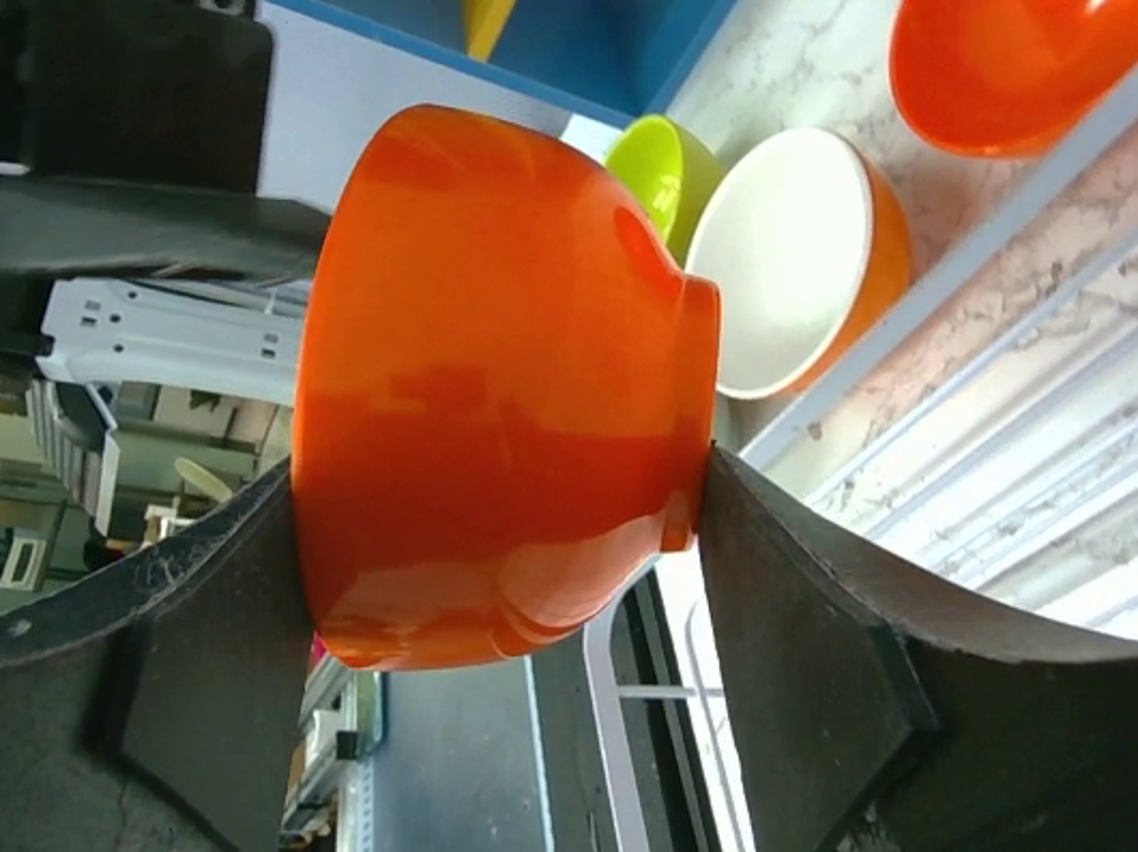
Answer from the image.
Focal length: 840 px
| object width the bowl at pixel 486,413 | 6.4 centimetres |
